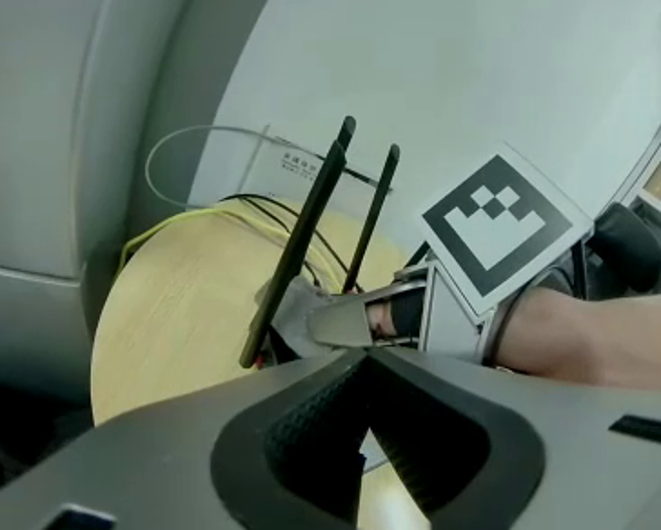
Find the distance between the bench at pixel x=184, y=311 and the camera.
26.6cm from the camera.

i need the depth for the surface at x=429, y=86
Roughly 44.1cm from the viewpoint.

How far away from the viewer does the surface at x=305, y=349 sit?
22.5cm or so.

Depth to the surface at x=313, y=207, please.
Estimated at 16.0cm.

